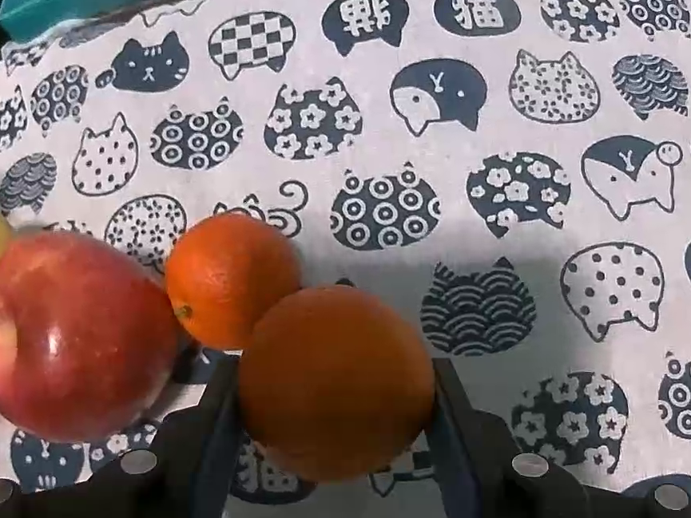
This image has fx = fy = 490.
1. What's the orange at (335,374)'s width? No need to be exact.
~4 centimeters
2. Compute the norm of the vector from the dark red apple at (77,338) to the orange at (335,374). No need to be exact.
~8 centimeters
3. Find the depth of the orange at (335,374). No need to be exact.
~9 centimeters
